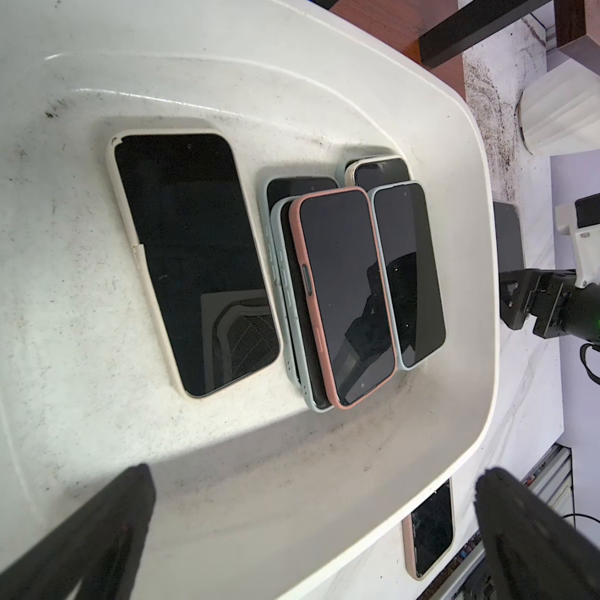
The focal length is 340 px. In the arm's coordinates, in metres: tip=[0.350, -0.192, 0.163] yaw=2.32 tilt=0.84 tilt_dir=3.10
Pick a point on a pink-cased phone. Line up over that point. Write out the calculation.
Pink-cased phone: at (345, 190)
Where the gripper would land: (175, 398)
Error right in the image ≈ 0.110 m
Error up in the image ≈ 0.138 m
Image right, in the arm's axes = (cos(yaw), sin(yaw)) = (cos(2.32), sin(2.32)) = (-0.681, 0.732)
Image up, in the arm's axes = (-sin(yaw), cos(yaw)) = (-0.732, -0.681)
Move = error right × image right + error up × image up = 0.110 × (-0.681, 0.732) + 0.138 × (-0.732, -0.681) = (-0.176, -0.013) m
Goal = tip + move = (0.350, -0.192) + (-0.176, -0.013) = (0.174, -0.205) m
Distance to move = √((-0.176)² + (-0.013)²) = 0.176 m
Already lined up (within 0.02 m)? 0.176 ≥ 0.02, so no
